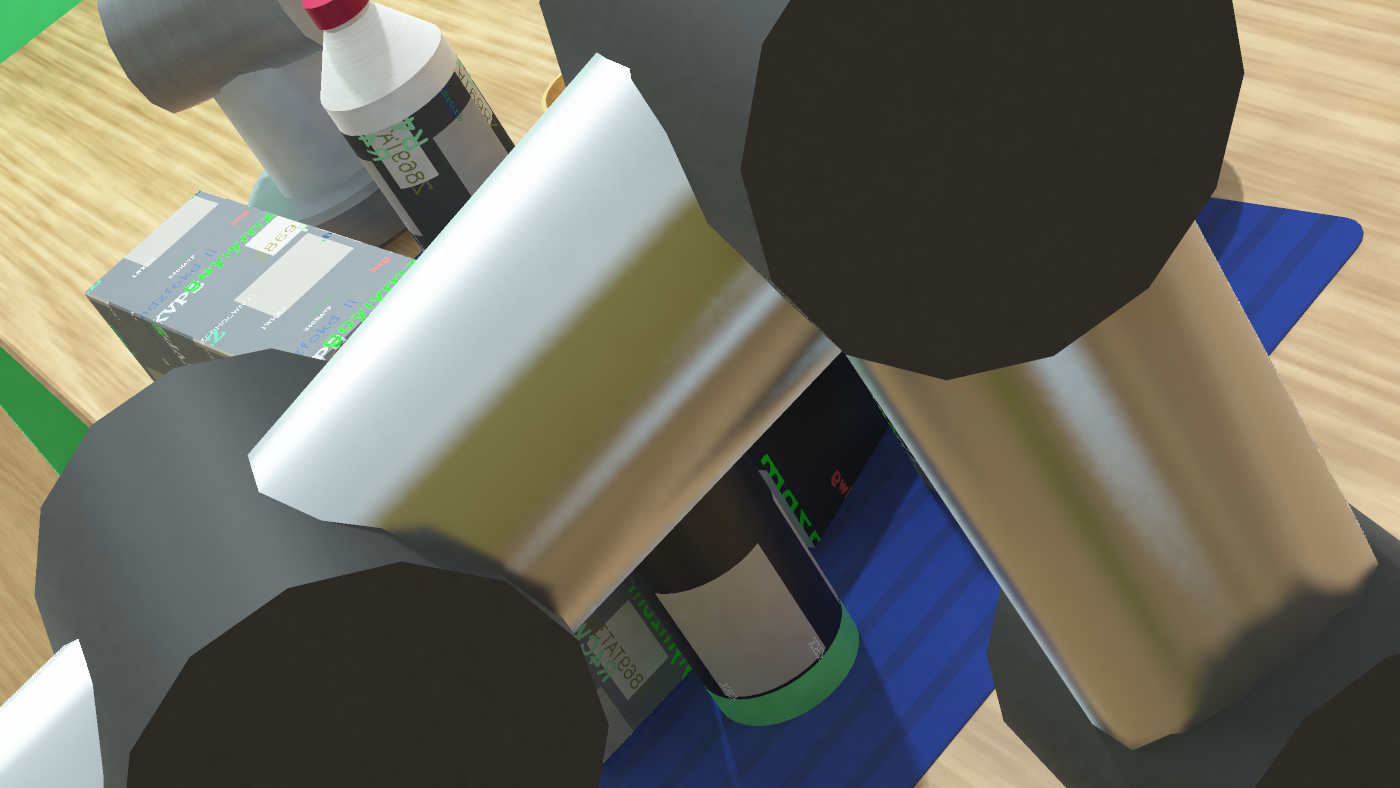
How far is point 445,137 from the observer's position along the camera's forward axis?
1.25 meters

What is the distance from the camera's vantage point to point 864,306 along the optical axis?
0.48 metres

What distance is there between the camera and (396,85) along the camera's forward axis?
48.44 inches

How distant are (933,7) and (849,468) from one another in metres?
0.56

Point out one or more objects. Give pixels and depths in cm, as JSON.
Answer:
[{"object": "bottle", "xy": [407, 110], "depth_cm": 123.7}]

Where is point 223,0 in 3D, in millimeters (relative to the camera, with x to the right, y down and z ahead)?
(-238, -197, 1284)

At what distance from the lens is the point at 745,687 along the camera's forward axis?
3.022 feet

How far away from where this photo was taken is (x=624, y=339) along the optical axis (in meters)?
0.50

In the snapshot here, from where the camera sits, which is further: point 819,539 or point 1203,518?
point 819,539

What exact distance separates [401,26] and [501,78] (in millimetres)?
210

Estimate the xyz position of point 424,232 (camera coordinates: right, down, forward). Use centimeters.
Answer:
(-13.8, -8.1, 128.3)

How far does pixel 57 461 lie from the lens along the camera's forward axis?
197.8 cm

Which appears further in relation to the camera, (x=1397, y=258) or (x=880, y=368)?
(x=1397, y=258)

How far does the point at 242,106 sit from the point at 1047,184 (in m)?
0.91

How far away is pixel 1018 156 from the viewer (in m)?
0.47

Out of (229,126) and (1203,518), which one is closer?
(1203,518)

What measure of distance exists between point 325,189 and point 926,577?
527mm

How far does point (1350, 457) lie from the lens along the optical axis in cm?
89.3
